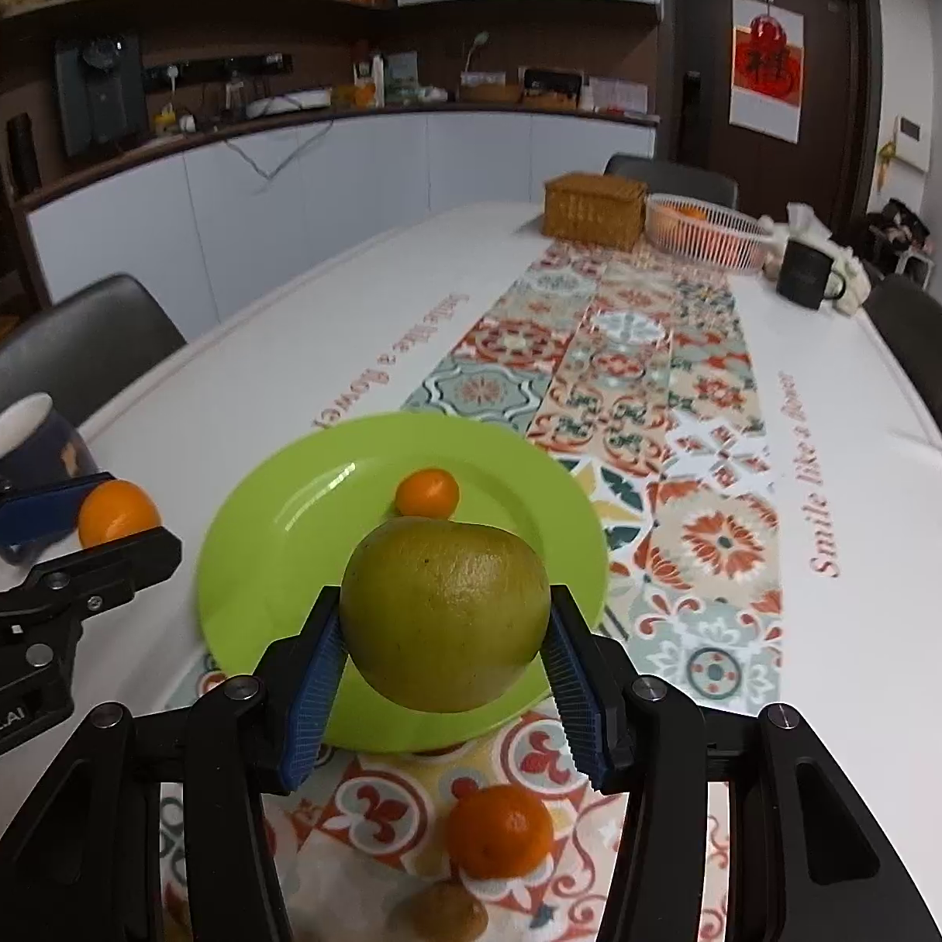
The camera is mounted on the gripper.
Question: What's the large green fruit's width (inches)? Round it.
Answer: 2

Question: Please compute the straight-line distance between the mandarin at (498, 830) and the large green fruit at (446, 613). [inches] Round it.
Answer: 4

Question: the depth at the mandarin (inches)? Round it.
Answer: 5

